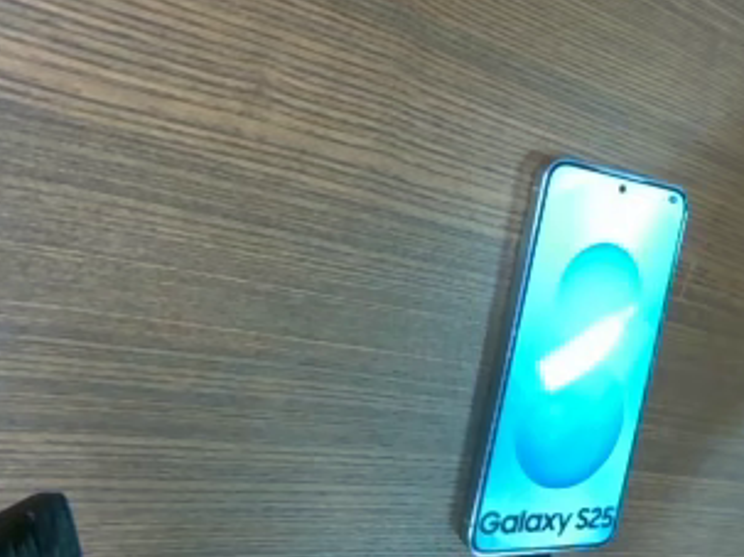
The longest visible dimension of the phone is 5.7 in.
